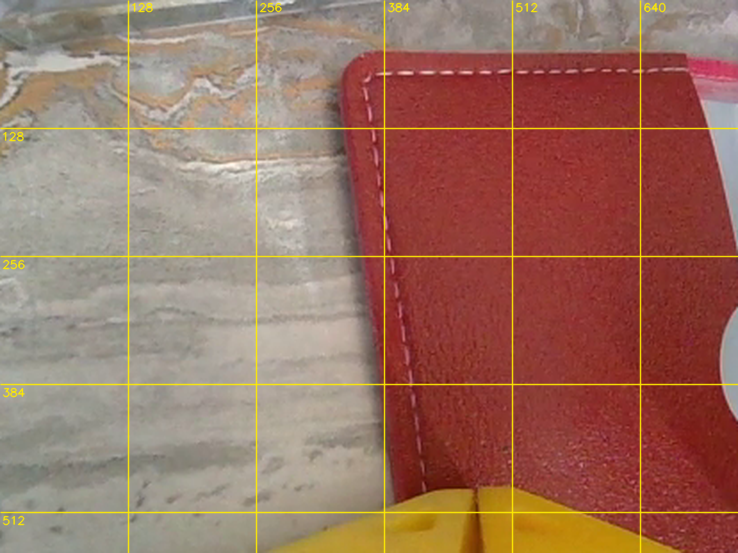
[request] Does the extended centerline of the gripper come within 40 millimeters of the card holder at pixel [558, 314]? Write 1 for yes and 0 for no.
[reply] 1
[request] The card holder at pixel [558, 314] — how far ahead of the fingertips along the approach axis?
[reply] About 19 millimeters
